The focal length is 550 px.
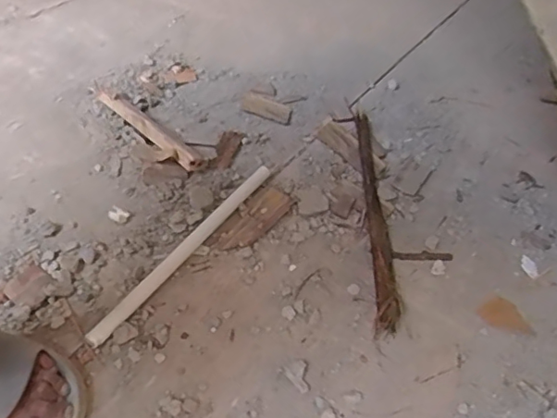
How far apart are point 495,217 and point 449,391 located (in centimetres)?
28.5

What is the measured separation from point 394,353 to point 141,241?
1.205ft

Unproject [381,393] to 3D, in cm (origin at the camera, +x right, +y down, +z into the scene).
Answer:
(11.5, 20.6, 60.8)

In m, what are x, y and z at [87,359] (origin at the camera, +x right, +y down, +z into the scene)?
(-0.222, 0.175, 0.636)

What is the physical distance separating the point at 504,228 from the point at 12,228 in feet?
2.278

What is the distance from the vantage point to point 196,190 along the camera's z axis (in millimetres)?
820

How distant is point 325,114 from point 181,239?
0.369 m

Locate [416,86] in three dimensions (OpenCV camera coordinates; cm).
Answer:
(26.6, -23.6, 105.1)

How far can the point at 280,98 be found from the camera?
999 mm

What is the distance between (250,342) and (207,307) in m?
0.073

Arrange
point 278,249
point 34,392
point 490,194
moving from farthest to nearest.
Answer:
point 490,194
point 278,249
point 34,392

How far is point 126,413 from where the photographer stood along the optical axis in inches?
23.42

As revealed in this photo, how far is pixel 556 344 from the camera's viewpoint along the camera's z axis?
652 millimetres

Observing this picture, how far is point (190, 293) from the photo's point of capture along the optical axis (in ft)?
2.303

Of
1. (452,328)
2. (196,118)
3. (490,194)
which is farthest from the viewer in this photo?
(196,118)

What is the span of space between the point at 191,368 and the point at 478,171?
0.532 meters

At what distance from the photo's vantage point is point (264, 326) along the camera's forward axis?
0.665 meters

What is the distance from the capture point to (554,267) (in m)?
0.722

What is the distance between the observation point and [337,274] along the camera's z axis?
72.2cm

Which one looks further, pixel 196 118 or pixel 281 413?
pixel 196 118

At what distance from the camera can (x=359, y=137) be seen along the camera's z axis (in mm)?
909

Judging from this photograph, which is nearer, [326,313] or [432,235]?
[326,313]
